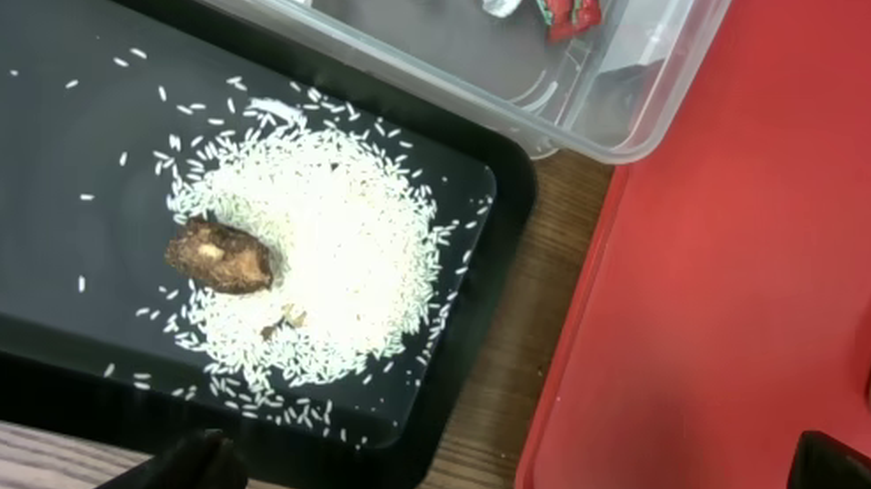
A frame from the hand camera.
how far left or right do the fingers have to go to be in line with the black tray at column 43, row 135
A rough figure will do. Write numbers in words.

left eight inches

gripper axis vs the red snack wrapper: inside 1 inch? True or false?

false

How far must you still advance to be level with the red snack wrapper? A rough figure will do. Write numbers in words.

nine inches

